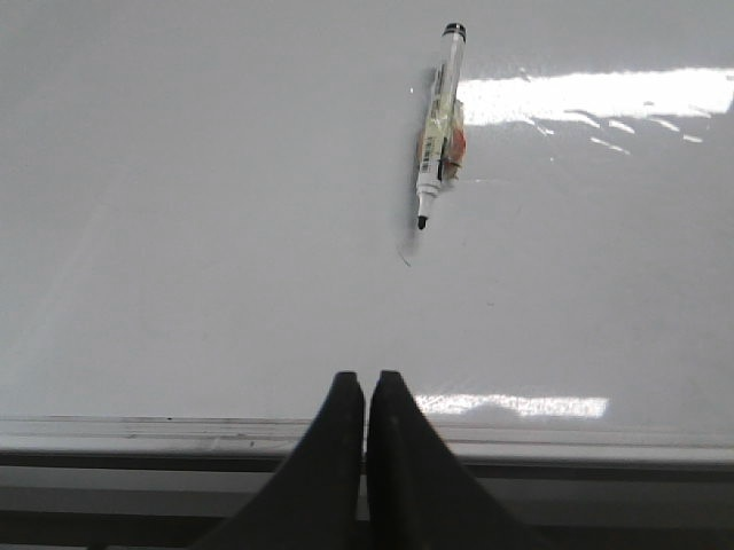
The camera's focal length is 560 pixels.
Measured horizontally, which side edge of the photo is a longer distance from the board at (173, 230): left or right?
right
Of the two upright gridlines in a rule-of-thirds overlay, which one, left or right, is more distant from the board at (173, 230)?
right
If the arm jogs its gripper a bit to the right in the camera image, does that move it away from or toward the white marker at (438, 125)?
toward
